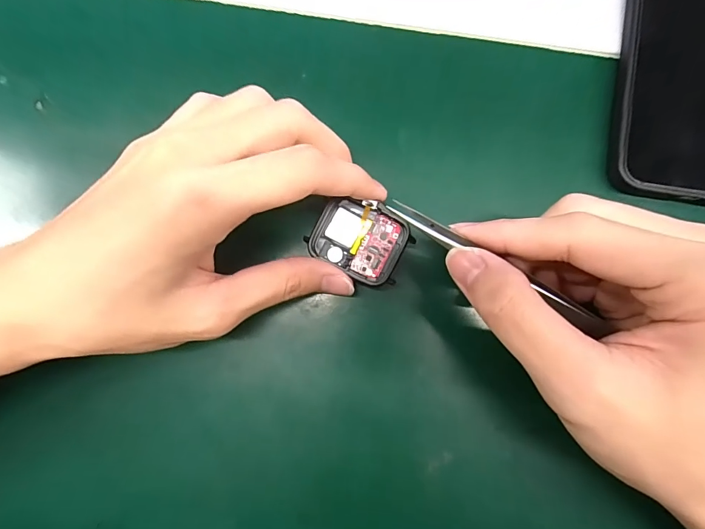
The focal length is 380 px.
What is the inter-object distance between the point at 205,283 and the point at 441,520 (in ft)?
0.522

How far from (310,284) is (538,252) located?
0.315 feet

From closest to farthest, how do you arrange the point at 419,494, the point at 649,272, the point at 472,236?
the point at 649,272 → the point at 472,236 → the point at 419,494

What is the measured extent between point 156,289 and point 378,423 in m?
0.123

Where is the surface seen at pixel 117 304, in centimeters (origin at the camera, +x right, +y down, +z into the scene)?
(-8.7, 1.5, 14.0)

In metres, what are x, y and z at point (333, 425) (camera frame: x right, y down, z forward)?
(-0.009, 0.082, 0.194)

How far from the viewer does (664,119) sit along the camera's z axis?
195mm

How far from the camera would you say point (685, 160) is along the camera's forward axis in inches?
7.59

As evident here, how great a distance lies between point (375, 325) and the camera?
0.201 meters

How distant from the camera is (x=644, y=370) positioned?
125 millimetres

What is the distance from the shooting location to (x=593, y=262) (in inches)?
5.14

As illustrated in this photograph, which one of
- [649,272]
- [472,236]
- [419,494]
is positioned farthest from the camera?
[419,494]

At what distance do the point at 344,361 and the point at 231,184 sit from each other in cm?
10.8

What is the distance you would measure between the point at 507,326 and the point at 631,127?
0.144 metres

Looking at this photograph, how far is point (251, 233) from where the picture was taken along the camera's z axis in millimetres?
192

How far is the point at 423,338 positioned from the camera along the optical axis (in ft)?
0.654

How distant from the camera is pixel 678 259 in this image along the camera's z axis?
0.384 ft

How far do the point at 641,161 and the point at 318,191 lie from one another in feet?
0.560

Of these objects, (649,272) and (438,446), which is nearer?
(649,272)

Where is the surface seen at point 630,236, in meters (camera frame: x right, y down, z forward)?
(0.092, -0.009, 0.126)

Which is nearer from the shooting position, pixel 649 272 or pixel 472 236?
pixel 649 272

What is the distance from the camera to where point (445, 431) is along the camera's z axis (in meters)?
0.191

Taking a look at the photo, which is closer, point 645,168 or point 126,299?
point 126,299
